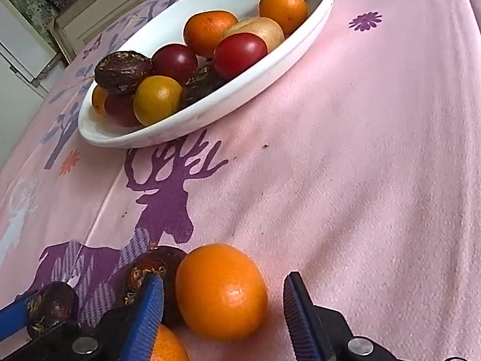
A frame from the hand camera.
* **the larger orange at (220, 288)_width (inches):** 1.3
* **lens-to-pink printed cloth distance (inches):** 4.7
